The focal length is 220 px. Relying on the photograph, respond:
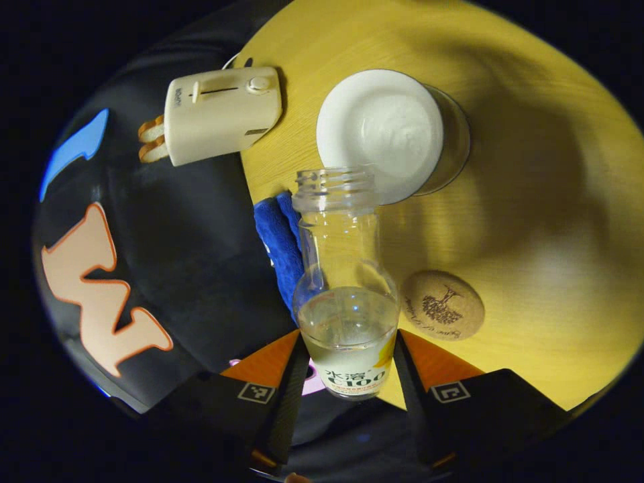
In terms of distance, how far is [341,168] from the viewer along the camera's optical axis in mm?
85

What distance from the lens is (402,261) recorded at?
18.4cm

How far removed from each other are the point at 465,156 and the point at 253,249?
46.5 centimetres

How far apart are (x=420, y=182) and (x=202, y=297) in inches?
18.52

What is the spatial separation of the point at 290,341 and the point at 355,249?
0.081 m

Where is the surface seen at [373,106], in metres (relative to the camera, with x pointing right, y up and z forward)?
(0.028, 0.095, 0.105)

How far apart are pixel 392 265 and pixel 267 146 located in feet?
0.901

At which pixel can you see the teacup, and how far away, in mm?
[389, 133], 112 mm

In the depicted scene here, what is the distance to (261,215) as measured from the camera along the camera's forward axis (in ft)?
0.981

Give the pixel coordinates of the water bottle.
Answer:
(344, 281)

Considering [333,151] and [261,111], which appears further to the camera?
[261,111]

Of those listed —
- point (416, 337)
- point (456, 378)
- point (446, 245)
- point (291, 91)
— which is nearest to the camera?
point (456, 378)

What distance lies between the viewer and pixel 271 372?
0.085 metres

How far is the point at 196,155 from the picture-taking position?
0.273 m

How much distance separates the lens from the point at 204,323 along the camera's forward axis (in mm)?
400

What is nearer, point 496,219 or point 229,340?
point 496,219

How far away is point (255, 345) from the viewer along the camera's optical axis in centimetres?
48.3

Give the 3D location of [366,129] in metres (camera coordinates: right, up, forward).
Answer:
(0.026, 0.082, 0.119)

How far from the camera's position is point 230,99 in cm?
18.0
